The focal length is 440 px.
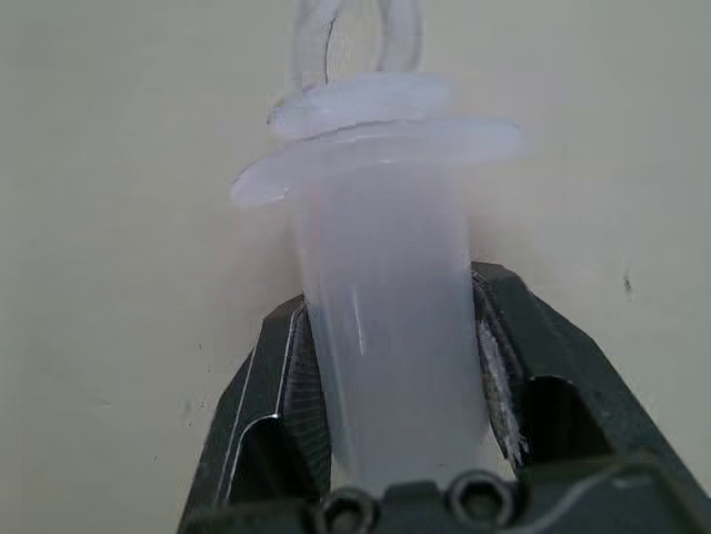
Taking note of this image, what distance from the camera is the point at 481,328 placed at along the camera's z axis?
0.077 m

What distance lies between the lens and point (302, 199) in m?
0.078

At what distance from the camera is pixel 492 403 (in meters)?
0.076

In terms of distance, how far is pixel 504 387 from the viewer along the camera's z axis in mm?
68

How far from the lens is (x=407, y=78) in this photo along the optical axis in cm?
7.7

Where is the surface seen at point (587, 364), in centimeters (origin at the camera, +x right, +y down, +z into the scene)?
(3.4, 1.4, 6.3)

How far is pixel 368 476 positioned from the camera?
79mm

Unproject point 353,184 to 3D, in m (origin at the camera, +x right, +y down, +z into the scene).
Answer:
(0.001, -0.014, 0.075)

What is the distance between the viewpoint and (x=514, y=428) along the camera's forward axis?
0.218 feet

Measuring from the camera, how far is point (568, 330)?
0.066 metres

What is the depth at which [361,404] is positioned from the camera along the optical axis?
0.079 m

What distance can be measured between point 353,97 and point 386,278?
3.2 cm

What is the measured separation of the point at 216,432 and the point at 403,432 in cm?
3.4

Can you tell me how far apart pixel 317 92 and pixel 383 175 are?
0.019 metres

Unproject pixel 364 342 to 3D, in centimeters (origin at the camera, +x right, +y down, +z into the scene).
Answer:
(0.3, 1.4, 7.8)

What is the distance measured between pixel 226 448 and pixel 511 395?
42 millimetres
